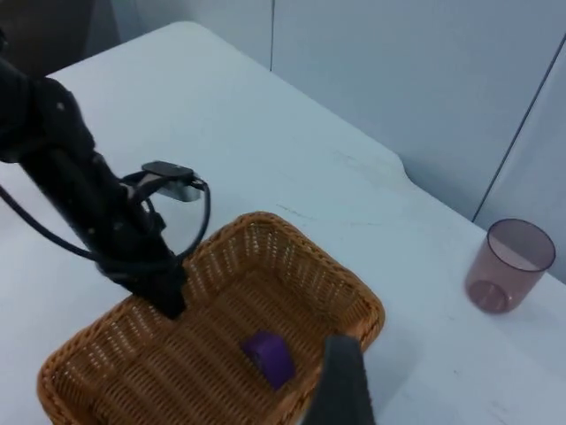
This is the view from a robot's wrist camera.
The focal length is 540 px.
> How distant is the basket @ (354, 305) from the cup @ (510, 266) (cm)?
~16.4 centimetres
> Work out how far the block @ (270, 356) is from the camera's viewpoint. Give it in cm.
~53.4 centimetres
> Which is nearest the camera out of the point at (148, 282) and the point at (478, 358)?
the point at (148, 282)
> Next, the distance between the point at (363, 96) and the block @ (270, 356). Give it in cm.
~42.8 centimetres
> Give me the range from the camera to the cup @ (510, 266). Give it in cm.
~55.6 centimetres
> please estimate depth for the basket @ (354, 305)
Give it in cm.
~56.8 centimetres
> Which of these is closer to the viewer: the point at (72, 364) or the point at (517, 373)?
the point at (72, 364)
> Compute the depth of the point at (363, 96) in camera coordinates. Give it in cm.
~78.7 centimetres
